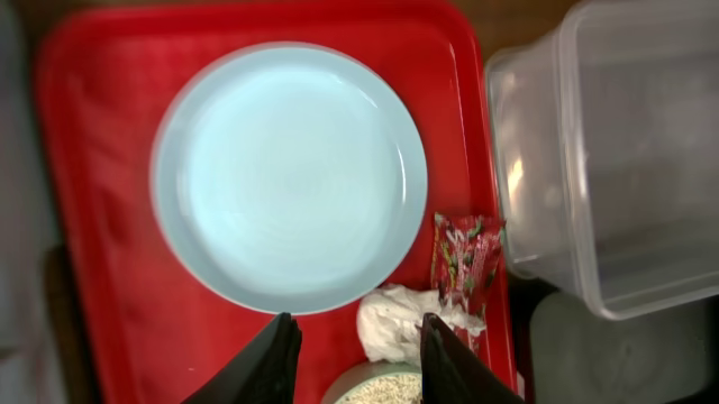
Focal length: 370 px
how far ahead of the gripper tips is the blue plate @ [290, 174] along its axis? 17.9 centimeters
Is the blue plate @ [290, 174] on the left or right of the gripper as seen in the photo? left
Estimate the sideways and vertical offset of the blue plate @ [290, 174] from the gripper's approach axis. 5.0 centimeters left and 2.7 centimeters down
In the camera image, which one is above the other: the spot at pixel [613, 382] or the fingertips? the fingertips
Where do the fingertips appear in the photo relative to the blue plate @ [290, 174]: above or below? below
